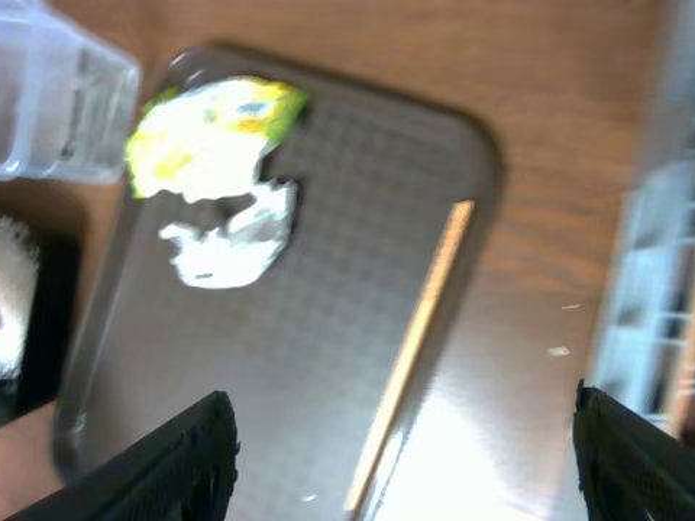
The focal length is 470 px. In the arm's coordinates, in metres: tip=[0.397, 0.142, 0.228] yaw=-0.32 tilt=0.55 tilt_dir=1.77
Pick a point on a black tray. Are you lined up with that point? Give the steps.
Black tray: at (288, 342)
Where the gripper would land: (498, 323)
Gap right in the image: about -0.161 m
Gap up in the image: about -0.020 m
Image right, in the arm's axes = (cos(yaw), sin(yaw)) = (cos(-0.32), sin(-0.32)) = (0.949, -0.315)
Image up, in the arm's axes = (-sin(yaw), cos(yaw)) = (0.315, 0.949)
Move = gap right * image right + gap up * image up = -0.161 * (0.949, -0.315) + (-0.020) * (0.315, 0.949) = (-0.159, 0.032) m
New position = tip + move = (0.397, 0.142) + (-0.159, 0.032) = (0.238, 0.174) m
Length of the move = sqrt((-0.159)^2 + 0.032^2) = 0.162 m
Lined up (within 0.02 m)? 0.162 >= 0.02, so no
